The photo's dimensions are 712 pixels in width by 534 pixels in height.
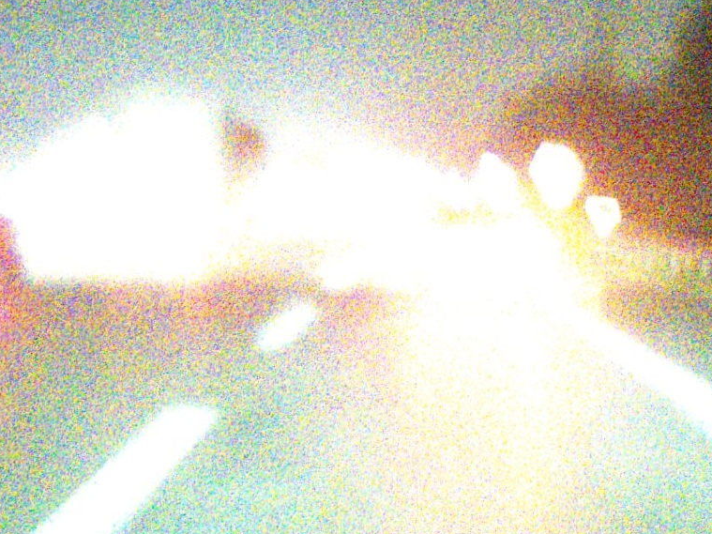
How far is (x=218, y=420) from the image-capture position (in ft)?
35.1

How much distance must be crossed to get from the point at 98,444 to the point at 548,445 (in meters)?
2.83

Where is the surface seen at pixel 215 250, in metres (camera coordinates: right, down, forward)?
(-3.96, -0.47, 43.17)

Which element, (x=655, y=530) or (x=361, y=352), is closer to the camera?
(x=655, y=530)

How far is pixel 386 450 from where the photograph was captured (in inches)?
370

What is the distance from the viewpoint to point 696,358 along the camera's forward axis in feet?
48.8

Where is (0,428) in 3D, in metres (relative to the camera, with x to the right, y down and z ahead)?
(-2.33, 1.01, 10.23)

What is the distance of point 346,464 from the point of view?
28.4 ft

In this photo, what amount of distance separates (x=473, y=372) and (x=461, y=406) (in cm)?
232

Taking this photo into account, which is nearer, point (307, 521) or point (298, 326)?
point (307, 521)

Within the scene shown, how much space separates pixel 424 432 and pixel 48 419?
2617 mm

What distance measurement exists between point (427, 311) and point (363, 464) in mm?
11191

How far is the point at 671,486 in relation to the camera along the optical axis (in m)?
8.22

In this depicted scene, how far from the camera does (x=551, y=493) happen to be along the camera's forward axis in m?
8.05

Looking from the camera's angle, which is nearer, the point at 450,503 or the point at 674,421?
the point at 450,503

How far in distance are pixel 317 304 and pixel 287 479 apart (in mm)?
13536

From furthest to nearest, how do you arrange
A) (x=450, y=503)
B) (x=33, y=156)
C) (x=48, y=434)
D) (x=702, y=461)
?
(x=33, y=156), (x=48, y=434), (x=702, y=461), (x=450, y=503)

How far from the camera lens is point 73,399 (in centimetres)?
1162

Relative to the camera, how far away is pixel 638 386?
1309 cm

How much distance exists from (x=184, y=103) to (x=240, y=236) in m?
9.90

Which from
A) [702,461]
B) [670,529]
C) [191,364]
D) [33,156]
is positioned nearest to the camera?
[670,529]

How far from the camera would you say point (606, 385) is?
1244 cm

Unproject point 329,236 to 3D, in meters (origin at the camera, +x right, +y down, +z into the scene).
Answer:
(-1.12, -1.29, 66.06)
